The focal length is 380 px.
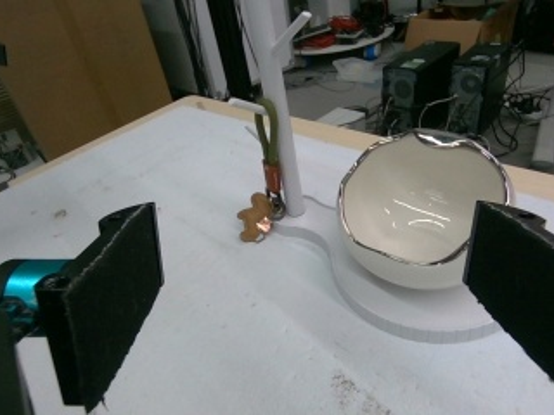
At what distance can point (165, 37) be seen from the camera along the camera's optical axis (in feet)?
7.866

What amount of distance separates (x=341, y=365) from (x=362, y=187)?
148 millimetres

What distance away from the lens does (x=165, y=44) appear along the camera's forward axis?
2.439 m

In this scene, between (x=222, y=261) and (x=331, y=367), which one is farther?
(x=222, y=261)

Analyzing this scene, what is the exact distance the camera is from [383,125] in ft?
5.875

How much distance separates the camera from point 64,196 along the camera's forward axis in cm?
57.6

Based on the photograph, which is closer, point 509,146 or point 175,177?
point 175,177

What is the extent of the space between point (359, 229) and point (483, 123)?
1660 mm

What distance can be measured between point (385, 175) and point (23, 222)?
0.504 metres

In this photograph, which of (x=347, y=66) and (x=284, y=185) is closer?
(x=284, y=185)

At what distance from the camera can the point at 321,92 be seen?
2497mm

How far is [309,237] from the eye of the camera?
1.310ft

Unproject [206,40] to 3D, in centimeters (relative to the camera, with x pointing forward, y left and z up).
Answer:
(178.0, 33.3, 79.5)

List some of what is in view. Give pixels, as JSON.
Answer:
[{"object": "green strap", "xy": [267, 130]}]

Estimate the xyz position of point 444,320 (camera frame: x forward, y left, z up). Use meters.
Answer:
(0.286, -0.127, -0.086)

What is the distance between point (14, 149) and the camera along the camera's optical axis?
1.991m

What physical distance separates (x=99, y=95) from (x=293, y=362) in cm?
194.4

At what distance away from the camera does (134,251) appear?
83 millimetres
